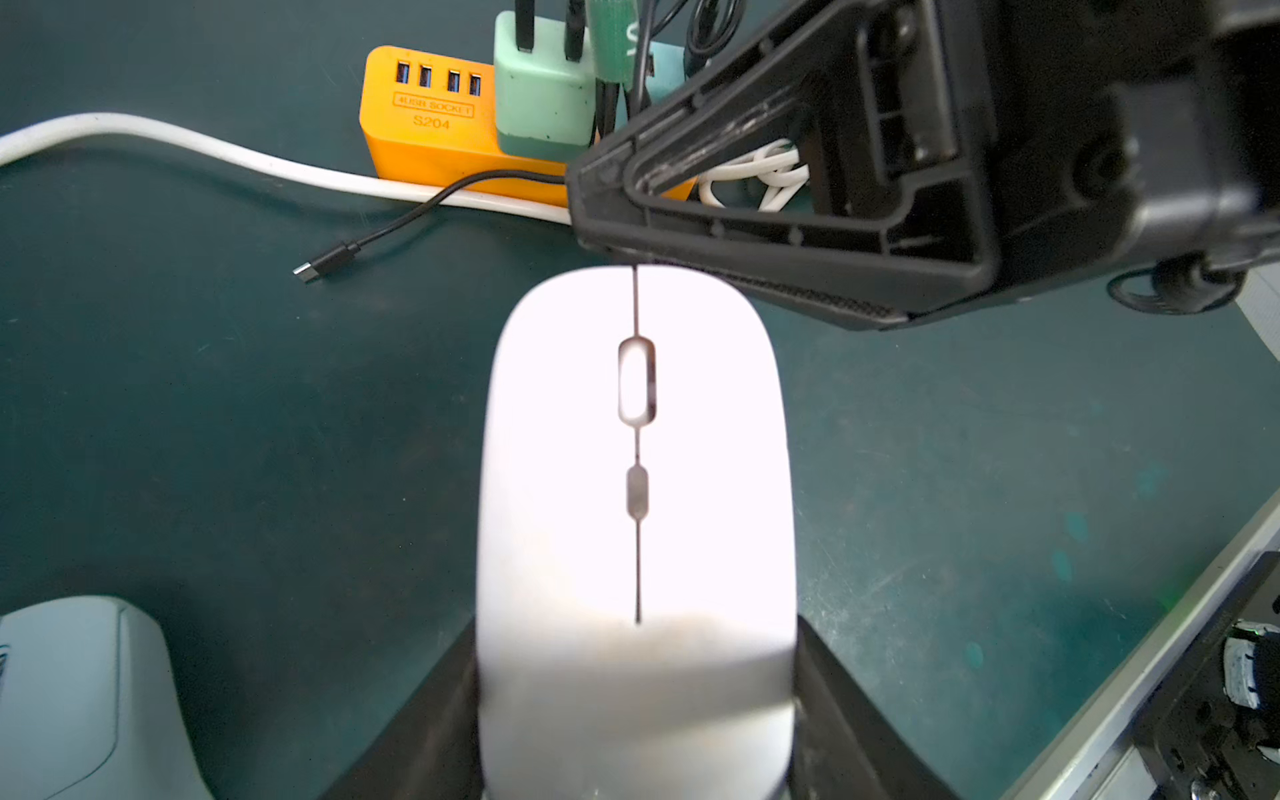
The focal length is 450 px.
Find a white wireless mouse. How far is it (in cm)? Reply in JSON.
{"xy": [637, 559], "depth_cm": 7.6}
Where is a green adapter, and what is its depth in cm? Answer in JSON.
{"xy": [544, 121], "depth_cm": 18.8}
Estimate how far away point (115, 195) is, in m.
0.184
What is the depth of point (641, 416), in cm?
8.0
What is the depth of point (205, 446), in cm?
17.1
